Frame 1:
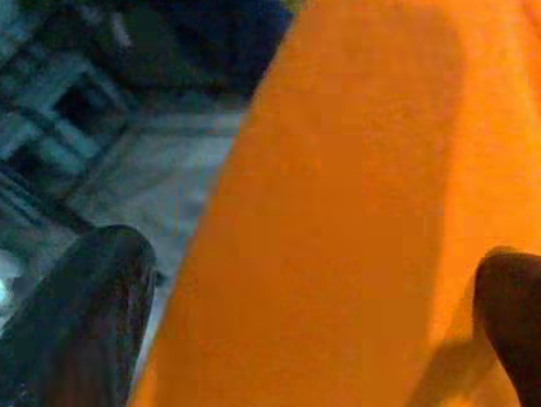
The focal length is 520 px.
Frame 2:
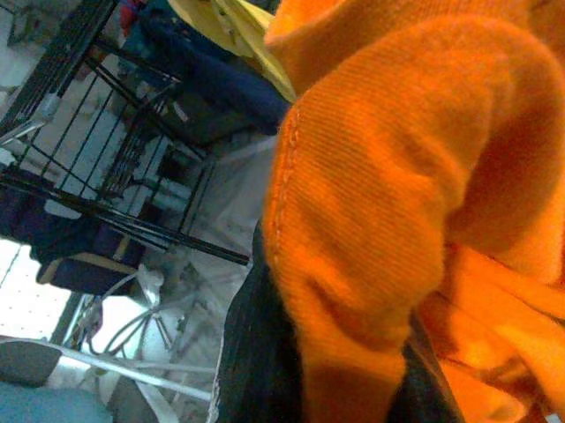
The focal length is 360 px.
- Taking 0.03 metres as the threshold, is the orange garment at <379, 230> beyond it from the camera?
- Yes.
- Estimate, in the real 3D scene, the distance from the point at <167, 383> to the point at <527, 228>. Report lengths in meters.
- Approx. 0.956 metres.
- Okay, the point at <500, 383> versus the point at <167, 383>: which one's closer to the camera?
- The point at <500, 383>.
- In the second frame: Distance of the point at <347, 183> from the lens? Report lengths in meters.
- Approx. 0.054 metres.
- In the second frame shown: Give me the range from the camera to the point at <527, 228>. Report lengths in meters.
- Approx. 0.068 metres.
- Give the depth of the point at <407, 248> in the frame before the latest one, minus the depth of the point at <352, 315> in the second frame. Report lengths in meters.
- 0.039 metres.
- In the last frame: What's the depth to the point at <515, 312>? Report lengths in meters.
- Approx. 0.087 metres.
